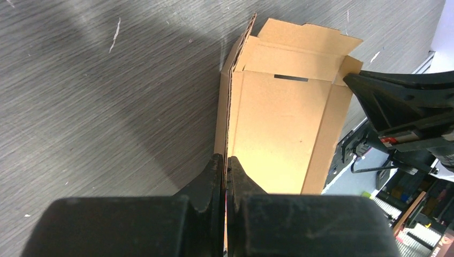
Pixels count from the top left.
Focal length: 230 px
Input: does the gripper need to shift left to line up with the cardboard box at (286, 93)
Output: No.
Input: Camera distance of the cardboard box at (286, 93)?
Output: 29.2 cm.
Input: How far off is the small white scratch at (117, 31) from the hand's fingertips?
Output: 12.0 cm.
